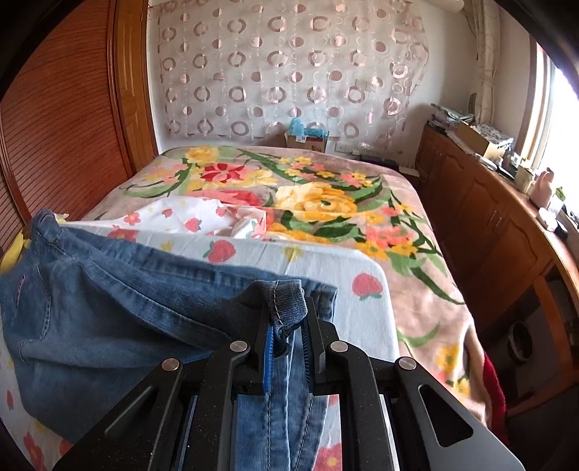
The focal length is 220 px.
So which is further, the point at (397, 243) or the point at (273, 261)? the point at (397, 243)
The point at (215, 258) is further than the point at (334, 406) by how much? 0.099 m
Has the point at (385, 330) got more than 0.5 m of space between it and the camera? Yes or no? no
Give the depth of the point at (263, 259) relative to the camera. 0.250 m
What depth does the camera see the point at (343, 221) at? 0.757 m
